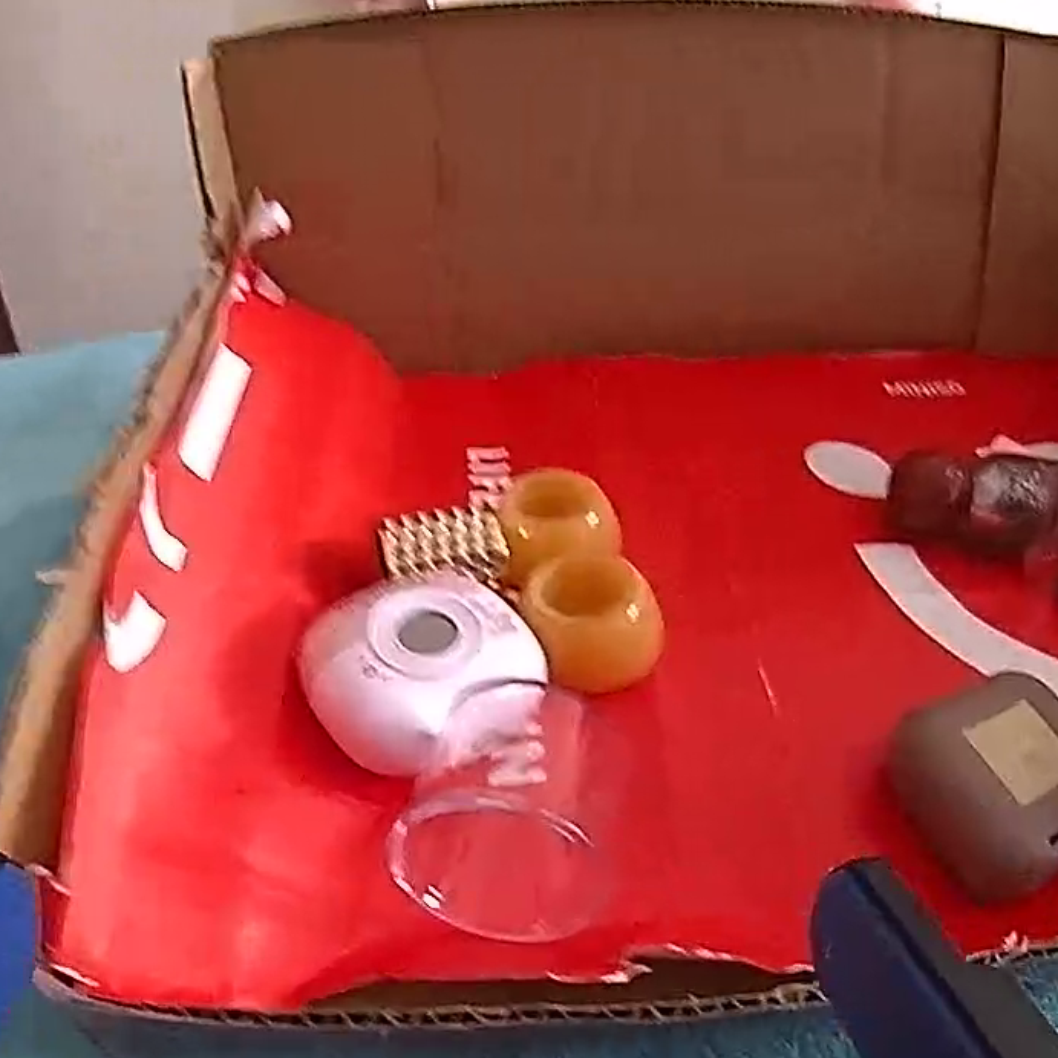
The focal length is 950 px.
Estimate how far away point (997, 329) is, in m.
0.32
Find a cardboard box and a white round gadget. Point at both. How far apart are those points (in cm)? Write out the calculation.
Cardboard box: at (507, 187), depth ~ 30.4 cm
White round gadget: at (389, 657), depth ~ 19.9 cm
Gap across the image ~ 15.8 cm
Depth gap = 30.4 - 19.9 = 10.5 cm
Total distance = sqrt(gap across the image**2 + depth gap**2) = sqrt(15.8**2 + 10.5**2) = 19.0 cm
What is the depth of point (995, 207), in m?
0.29
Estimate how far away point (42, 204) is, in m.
1.28
